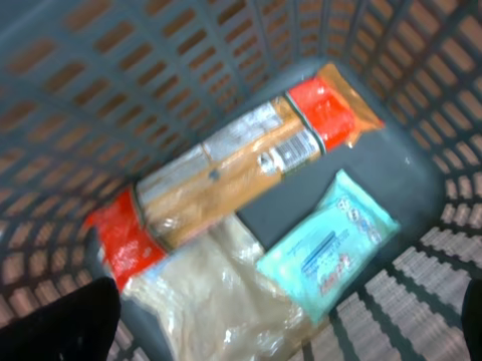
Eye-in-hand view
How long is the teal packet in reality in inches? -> 5.3 inches
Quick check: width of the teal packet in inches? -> 3.1 inches
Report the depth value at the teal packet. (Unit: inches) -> 13.1 inches
